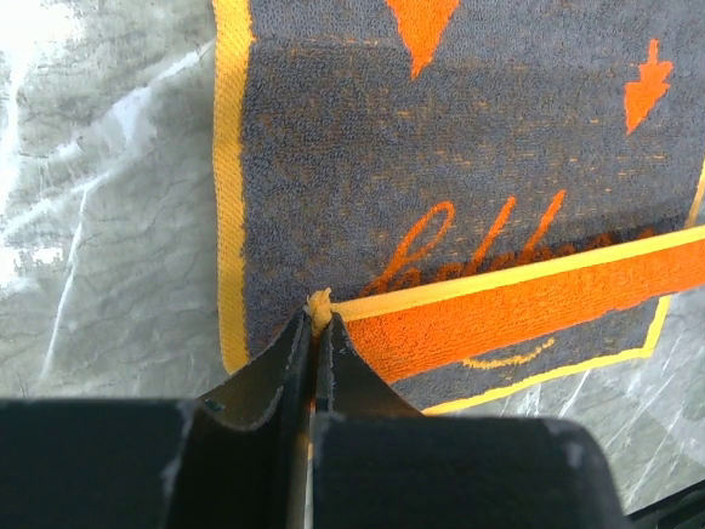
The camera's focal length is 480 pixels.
Q: How far off is the spot at x=181, y=131 from whoever took this picture? Give it in mm. Roughly is fine.
A: approx. 136 mm
Q: Nearer to camera: the spot at x=363, y=473, or the spot at x=620, y=426?
A: the spot at x=363, y=473
Q: What's the range from the camera to the spot at x=464, y=3? Give it in mm. Roughly is fine.
A: approx. 156 mm
Q: Does the camera see the spot at x=252, y=419 at a greater distance than the spot at x=268, y=330? Answer yes or no.
A: no
Q: What is the distance between the camera and the spot at x=569, y=283? Give it in mm. Roughly is fine.
A: approx. 204 mm
